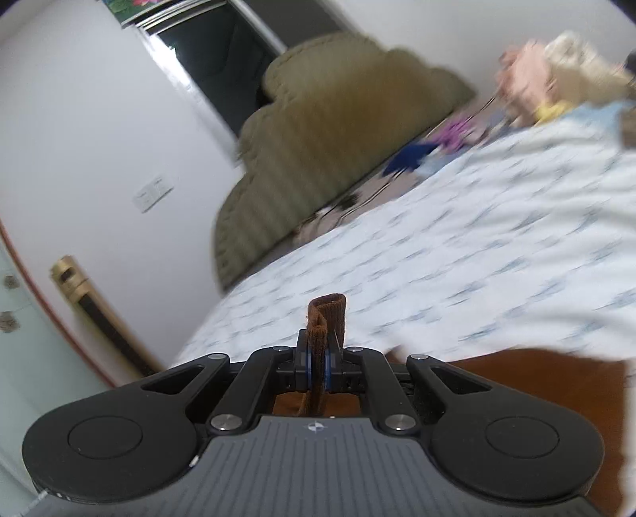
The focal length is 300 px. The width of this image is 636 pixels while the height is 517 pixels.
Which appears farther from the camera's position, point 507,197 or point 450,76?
point 450,76

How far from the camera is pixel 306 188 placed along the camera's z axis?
1312 mm

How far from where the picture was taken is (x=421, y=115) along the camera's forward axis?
1508 millimetres

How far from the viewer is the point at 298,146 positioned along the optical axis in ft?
4.18

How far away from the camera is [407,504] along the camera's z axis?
34 mm

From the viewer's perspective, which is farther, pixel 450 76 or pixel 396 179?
pixel 450 76

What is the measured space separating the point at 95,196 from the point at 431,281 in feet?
4.37

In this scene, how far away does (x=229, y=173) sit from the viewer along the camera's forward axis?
1.24 meters

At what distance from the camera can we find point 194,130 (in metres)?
1.17

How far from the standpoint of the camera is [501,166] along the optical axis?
17.38 inches

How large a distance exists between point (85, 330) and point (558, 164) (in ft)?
5.39

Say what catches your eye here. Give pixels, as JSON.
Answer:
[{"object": "brown garment", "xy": [324, 318]}]

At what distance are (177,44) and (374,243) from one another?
5.043 feet

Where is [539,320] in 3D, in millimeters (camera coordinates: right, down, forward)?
(196, 47, 200)

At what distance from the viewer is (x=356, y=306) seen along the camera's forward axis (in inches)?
16.34

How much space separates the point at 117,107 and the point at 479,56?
2244mm

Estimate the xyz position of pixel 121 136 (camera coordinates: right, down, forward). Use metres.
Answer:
(-0.865, -0.582, 1.032)

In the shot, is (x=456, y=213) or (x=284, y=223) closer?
(x=456, y=213)
